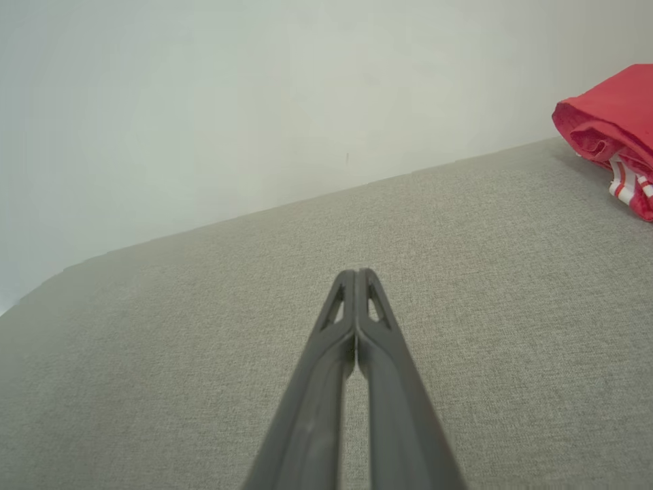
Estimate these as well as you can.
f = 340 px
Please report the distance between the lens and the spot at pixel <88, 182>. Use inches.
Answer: Around 30.0 inches.
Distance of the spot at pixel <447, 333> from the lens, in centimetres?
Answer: 19.5 centimetres or so.
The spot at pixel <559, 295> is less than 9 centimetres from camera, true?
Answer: no
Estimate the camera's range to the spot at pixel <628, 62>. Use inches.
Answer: Roughly 18.1 inches.
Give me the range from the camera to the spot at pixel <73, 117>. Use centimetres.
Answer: It's about 69.2 centimetres away.
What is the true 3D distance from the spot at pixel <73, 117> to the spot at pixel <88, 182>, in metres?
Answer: Estimated: 0.133 metres.
